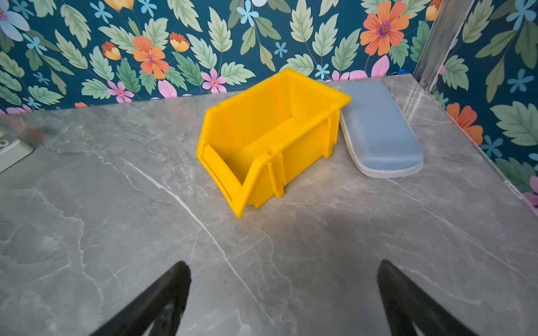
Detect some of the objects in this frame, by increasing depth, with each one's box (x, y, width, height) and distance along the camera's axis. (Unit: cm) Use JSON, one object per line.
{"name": "blue plastic case", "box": [340, 80, 83, 98], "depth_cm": 23.1}
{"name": "yellow plastic bin", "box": [196, 69, 155, 149], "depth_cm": 30.7}

